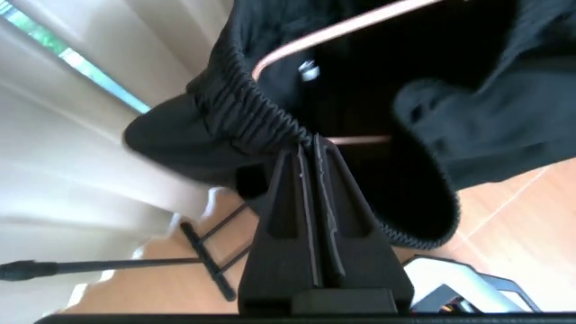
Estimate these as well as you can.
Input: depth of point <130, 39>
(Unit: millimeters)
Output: Roughly 571 mm from the viewpoint.
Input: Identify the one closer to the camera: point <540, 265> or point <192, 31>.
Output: That would be point <192, 31>.
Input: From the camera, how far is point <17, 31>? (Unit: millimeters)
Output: Around 442 mm.
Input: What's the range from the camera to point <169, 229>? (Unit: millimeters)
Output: Looks like 1354 mm.
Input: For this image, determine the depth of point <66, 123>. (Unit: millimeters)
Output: It's roughly 615 mm from the lens.
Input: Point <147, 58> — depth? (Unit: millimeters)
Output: Depth: 629 mm.
